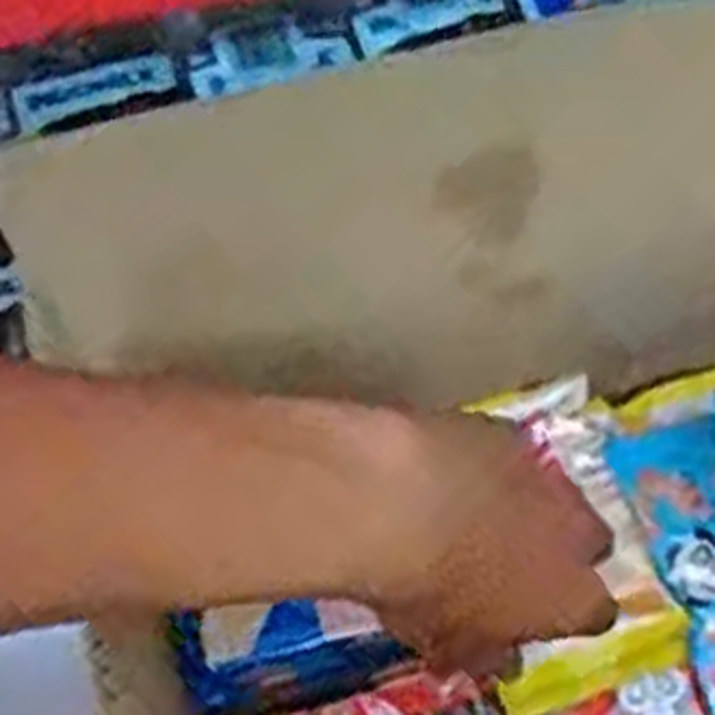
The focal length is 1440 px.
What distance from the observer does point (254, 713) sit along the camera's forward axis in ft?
2.123

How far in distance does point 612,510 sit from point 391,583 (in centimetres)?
32.3

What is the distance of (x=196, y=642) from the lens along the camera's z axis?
641mm

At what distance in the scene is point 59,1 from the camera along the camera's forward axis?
1.189 feet

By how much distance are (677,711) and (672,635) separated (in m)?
0.035

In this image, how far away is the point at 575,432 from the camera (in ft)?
2.271

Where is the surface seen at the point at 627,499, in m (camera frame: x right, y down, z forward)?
(0.130, 0.069, 0.688)

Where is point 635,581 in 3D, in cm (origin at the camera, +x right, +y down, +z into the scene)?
(13.2, 10.6, 67.4)

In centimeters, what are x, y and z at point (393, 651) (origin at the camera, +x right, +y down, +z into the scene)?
(1.6, 13.3, 65.3)

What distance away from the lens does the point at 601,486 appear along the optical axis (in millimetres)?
681

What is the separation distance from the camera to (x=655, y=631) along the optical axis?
66.8 cm

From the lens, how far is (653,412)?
72.7 centimetres

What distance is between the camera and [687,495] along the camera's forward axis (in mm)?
695

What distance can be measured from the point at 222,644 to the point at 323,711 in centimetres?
5.6

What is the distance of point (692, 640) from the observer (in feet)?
2.193
